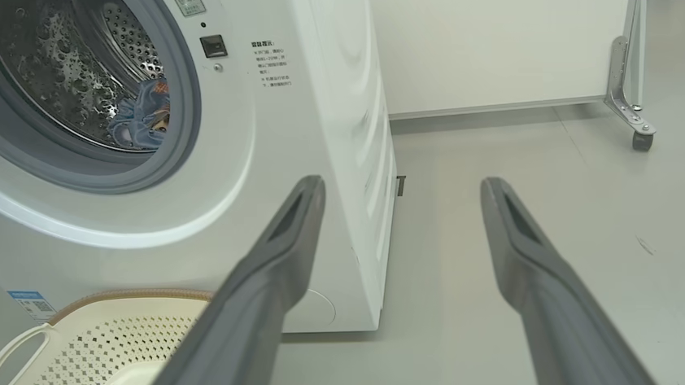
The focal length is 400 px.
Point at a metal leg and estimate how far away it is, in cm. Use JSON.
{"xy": [620, 45], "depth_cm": 91.1}
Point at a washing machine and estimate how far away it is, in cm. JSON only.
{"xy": [124, 67], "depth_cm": 64.5}
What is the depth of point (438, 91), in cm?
101.6
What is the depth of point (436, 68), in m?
0.982
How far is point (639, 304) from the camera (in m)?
0.576
